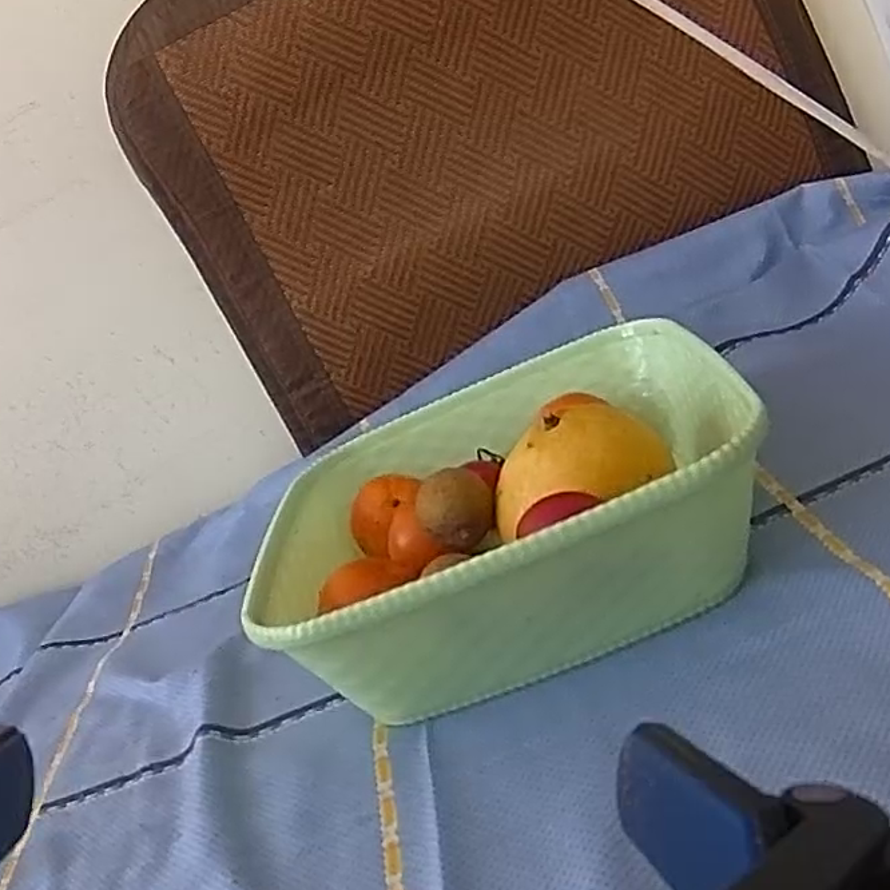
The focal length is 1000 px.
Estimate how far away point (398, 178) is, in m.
0.526
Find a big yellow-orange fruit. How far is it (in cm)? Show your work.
Pixel: (584, 448)
Endpoints: (498, 487), (647, 425)
Size in the image = √((647 - 498)² + (487 - 425)²) = 161 px
Real size ≈ 5.2 cm
Distance from the camera = focal length · real size / size in the image = 1000 · 5.2 / 161 = 32.3 cm
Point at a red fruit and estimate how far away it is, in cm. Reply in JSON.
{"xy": [555, 508], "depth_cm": 28.1}
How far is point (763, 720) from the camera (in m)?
0.232
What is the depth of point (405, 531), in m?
0.351
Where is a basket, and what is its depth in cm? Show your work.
Pixel: (628, 568)
Endpoints: (253, 642), (765, 422)
Size in the image = √((765 - 253)² + (642 - 422)²) = 557 px
Real size ≈ 15.9 cm
Distance from the camera = focal length · real size / size in the image = 1000 · 15.9 / 557 = 28.5 cm
